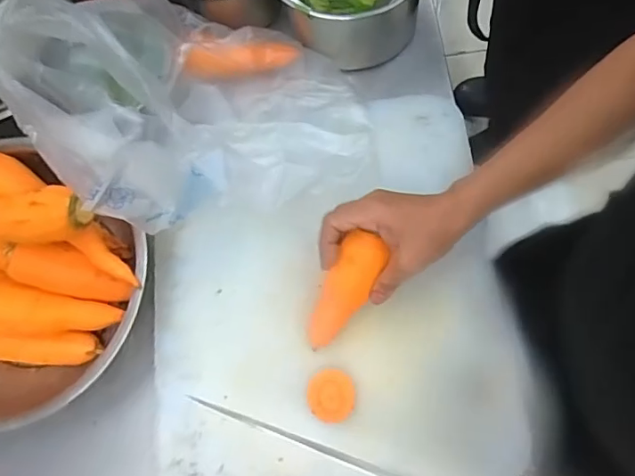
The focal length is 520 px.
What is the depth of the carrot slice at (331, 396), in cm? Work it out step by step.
Edges: (331, 367), (331, 424)
Real span ≈ 5.3 cm
Span in the image = 424 − 367 = 57 px
Depth = focal length × real span ÷ span in the image = 520 × 5.3 ÷ 57 = 48.4 cm
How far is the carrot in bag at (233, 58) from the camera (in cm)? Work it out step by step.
Edges: (182, 60), (300, 55)
Real span ≈ 13.2 cm
Span in the image = √((300 − 182)² + (60 − 55)²) = 118 px
Depth = focal length × real span ÷ span in the image = 520 × 13.2 ÷ 118 = 58.2 cm
